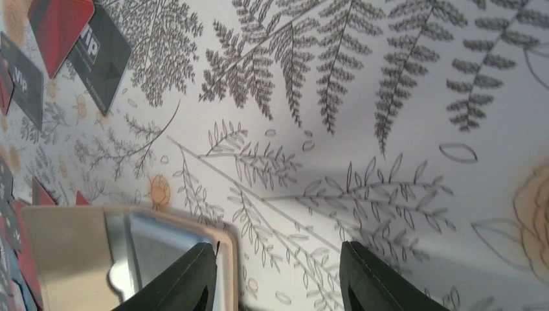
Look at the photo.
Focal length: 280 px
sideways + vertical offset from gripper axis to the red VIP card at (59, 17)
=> 15.0cm to the left / 7.7cm up
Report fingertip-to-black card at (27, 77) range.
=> 27.1cm
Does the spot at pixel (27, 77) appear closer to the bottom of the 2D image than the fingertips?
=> no
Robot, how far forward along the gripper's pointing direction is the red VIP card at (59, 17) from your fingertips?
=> 13.1cm
